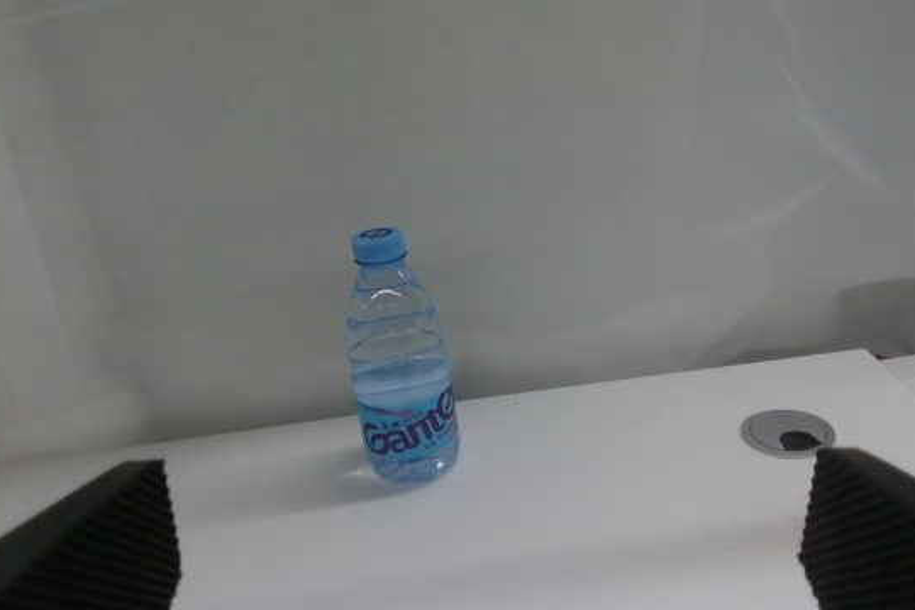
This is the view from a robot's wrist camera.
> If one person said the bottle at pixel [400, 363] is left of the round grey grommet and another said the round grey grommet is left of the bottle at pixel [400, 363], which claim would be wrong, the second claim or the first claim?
the second claim
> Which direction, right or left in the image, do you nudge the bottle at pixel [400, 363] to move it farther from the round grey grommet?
left
